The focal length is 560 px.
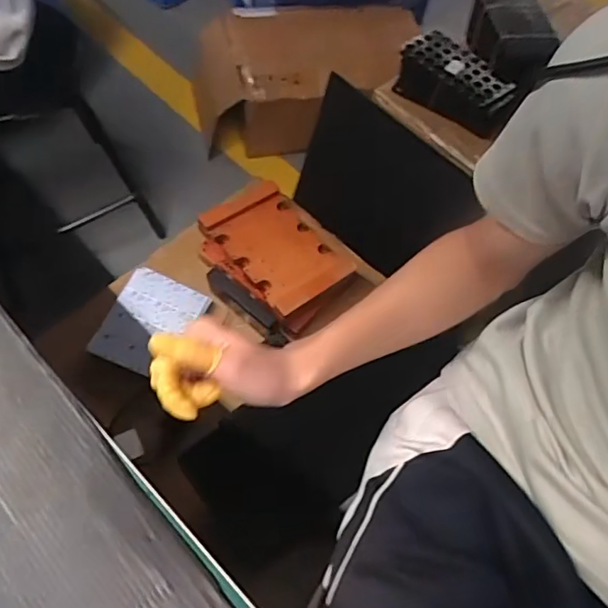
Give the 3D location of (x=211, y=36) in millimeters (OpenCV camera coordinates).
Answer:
(-235, -679, 1424)

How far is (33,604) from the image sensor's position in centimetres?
31.1

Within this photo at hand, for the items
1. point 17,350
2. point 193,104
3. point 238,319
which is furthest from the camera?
point 193,104

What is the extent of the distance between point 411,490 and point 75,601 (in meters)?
0.275

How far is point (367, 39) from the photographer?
4.578ft

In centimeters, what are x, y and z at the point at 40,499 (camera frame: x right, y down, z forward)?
(-16.2, 12.0, 33.8)

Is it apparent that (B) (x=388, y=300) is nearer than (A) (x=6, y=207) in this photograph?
Yes

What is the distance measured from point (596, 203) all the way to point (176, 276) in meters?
0.878

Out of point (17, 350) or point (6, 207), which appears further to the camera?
point (6, 207)

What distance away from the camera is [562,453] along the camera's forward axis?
46.2 centimetres

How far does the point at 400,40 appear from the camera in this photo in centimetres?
141.2

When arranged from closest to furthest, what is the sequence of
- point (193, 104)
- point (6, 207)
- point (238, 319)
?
point (238, 319)
point (6, 207)
point (193, 104)

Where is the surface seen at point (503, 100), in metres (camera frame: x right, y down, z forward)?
(0.349, -0.355, 0.984)

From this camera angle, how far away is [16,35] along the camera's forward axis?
80.2cm

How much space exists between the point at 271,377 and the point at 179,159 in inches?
44.64

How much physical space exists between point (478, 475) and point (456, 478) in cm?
2.0

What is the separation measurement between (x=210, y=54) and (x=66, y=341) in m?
0.902

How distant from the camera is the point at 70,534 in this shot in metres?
0.331

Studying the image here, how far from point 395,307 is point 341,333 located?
5.7 centimetres

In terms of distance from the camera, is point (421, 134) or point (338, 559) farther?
point (421, 134)

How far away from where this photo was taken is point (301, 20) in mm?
1356

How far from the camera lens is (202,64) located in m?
1.504

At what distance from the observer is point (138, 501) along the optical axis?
13.52 inches
